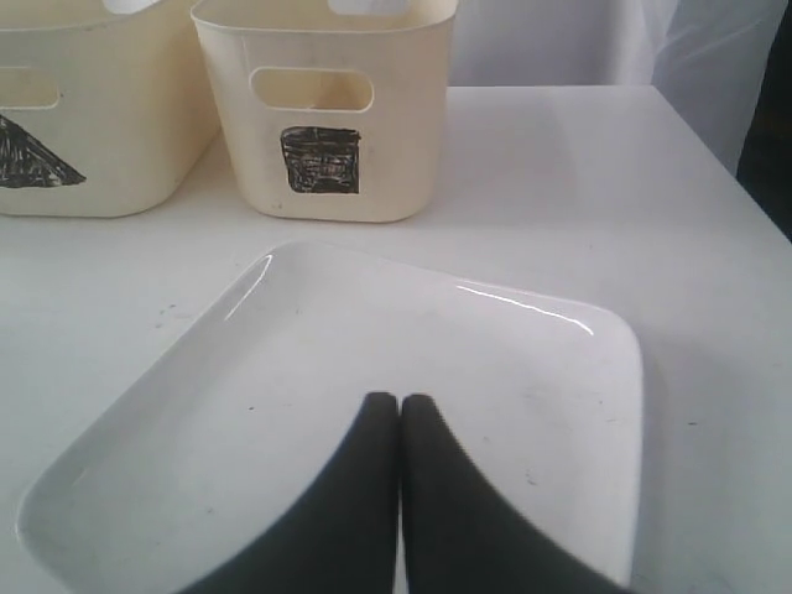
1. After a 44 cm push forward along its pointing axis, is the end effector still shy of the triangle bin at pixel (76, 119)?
No.
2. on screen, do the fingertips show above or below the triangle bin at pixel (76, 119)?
Below.
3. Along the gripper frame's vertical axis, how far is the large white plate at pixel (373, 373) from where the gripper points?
Down by 10.1 cm.
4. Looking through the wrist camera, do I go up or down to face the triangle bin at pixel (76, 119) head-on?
Up.
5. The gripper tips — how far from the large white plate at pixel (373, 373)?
Around 22.5 cm.
